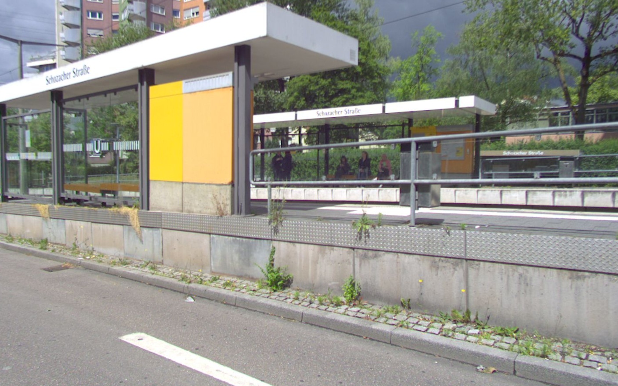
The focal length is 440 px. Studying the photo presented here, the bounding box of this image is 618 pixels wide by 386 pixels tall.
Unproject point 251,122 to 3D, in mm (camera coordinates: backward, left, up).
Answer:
(-5958, 792, 941)

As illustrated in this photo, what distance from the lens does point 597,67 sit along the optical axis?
2626cm

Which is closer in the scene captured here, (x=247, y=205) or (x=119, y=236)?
(x=247, y=205)

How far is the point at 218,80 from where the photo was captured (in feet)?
20.2

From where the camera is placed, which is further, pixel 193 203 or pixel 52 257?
pixel 52 257

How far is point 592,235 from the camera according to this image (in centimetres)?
376

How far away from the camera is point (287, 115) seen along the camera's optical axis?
54.9 ft

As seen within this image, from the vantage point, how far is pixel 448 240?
432cm

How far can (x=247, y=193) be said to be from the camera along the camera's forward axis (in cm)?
600

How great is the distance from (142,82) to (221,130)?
3401 mm

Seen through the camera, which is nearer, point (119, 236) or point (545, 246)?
point (545, 246)

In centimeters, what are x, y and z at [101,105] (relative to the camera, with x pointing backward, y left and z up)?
(-1175, 584, 239)

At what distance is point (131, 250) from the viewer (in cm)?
755

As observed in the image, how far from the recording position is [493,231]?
4.11 meters

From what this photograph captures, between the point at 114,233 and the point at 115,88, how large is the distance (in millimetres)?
3280

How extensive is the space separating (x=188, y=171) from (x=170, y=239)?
3.75 ft

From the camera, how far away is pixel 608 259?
143 inches

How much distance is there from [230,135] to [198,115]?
2.56 ft

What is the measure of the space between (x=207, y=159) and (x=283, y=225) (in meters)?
1.71

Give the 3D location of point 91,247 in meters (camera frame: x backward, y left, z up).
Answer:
(-8.38, 4.35, -1.06)

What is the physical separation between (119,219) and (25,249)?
3.05m

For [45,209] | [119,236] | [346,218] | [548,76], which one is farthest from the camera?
[548,76]

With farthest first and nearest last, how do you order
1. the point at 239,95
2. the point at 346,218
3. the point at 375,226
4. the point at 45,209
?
1. the point at 45,209
2. the point at 239,95
3. the point at 346,218
4. the point at 375,226
